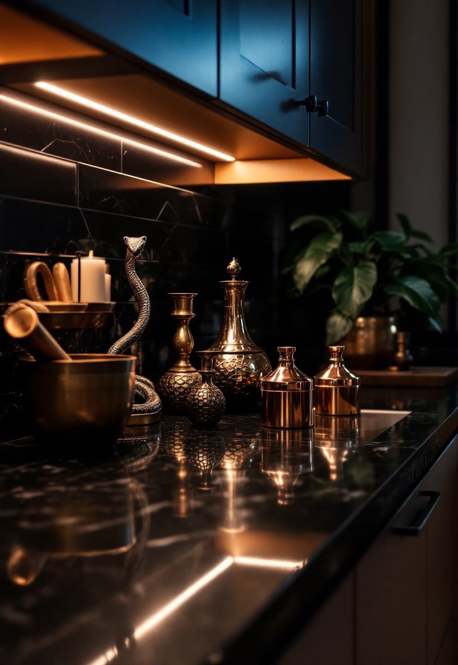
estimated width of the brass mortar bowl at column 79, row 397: 0.12 m.
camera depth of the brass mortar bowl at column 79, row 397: 1.32 m.
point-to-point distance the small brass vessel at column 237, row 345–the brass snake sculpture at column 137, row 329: 0.20 m.
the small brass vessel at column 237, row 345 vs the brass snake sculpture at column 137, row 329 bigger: The brass snake sculpture.
